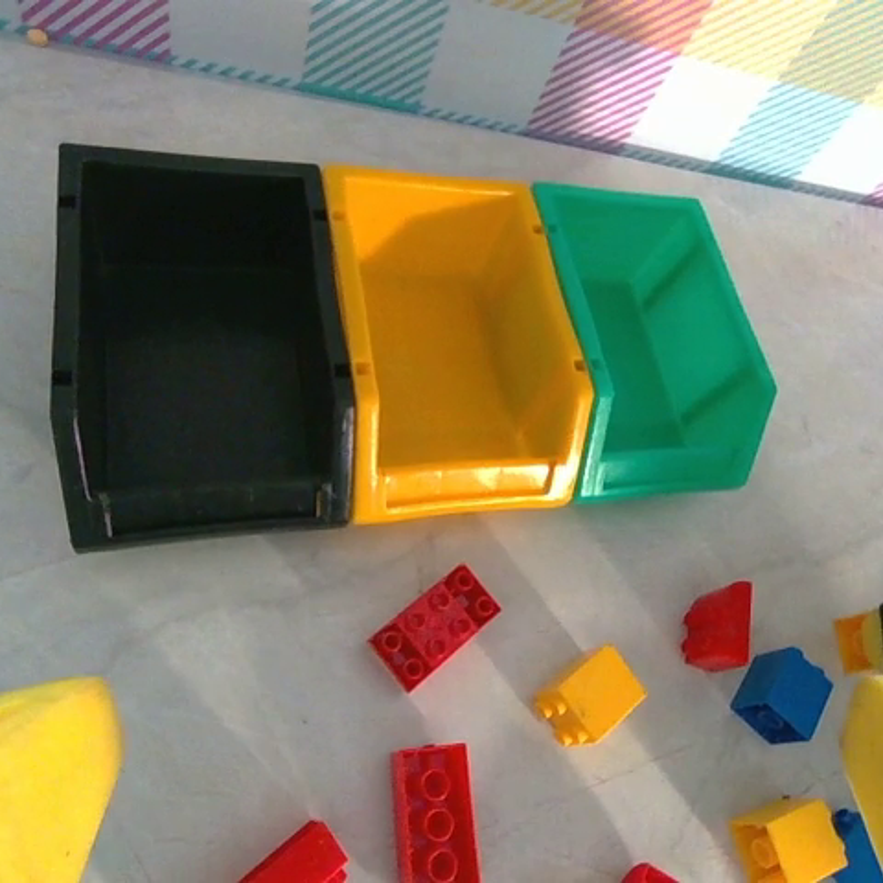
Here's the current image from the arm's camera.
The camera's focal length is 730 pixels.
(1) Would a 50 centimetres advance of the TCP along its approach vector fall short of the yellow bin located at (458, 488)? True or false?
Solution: False
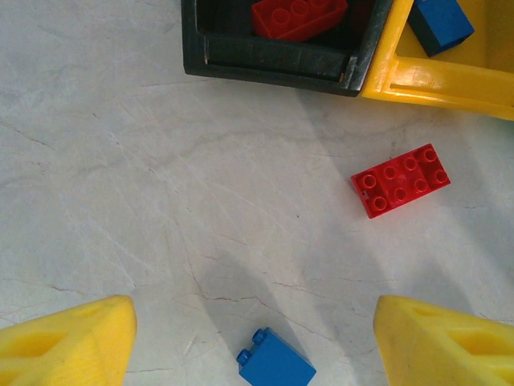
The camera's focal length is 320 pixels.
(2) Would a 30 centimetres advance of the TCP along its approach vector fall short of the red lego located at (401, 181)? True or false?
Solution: False
